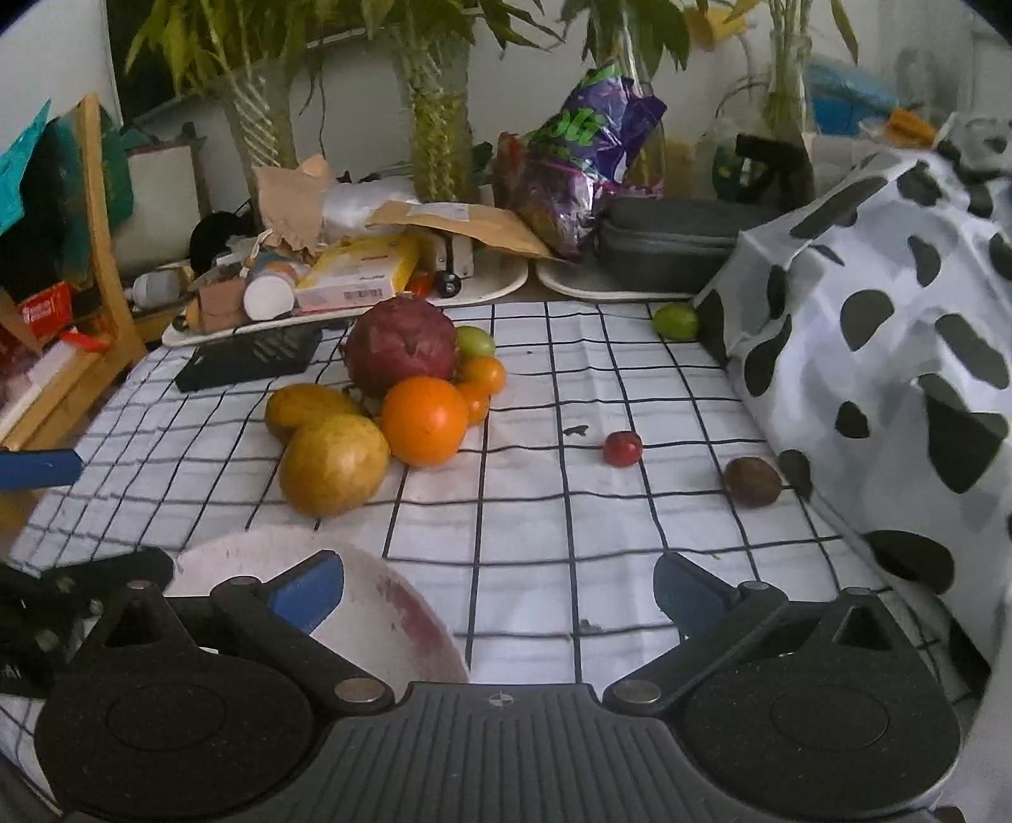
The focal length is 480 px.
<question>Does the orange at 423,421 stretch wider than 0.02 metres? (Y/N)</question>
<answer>Y.</answer>
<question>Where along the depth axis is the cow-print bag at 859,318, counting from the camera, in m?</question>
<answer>Roughly 0.246 metres.</answer>
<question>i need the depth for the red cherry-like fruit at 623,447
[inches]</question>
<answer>Roughly 10.4 inches from the viewpoint.</answer>
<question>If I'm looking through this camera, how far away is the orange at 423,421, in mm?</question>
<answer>It's 257 millimetres away.</answer>
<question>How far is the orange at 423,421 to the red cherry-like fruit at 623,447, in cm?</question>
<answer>Estimated: 11.3 centimetres.</answer>
